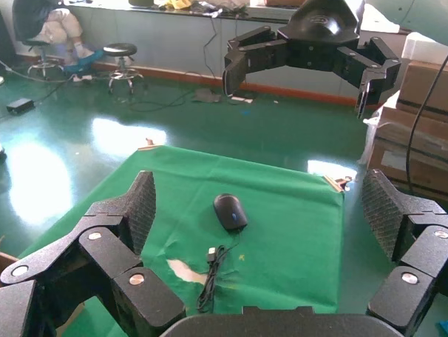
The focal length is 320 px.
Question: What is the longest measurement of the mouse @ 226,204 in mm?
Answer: 89

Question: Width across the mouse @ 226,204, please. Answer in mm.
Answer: 59

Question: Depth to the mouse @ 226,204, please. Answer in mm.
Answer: 720

